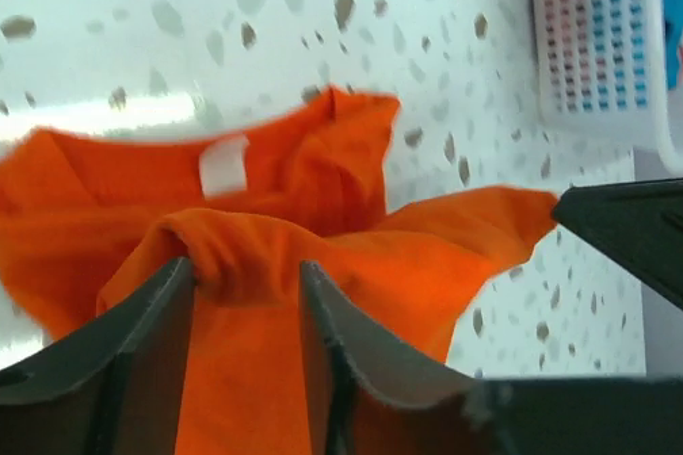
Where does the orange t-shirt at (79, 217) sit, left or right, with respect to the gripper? Hmm, left.
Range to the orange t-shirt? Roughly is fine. The camera is 0.22 meters from the orange t-shirt.
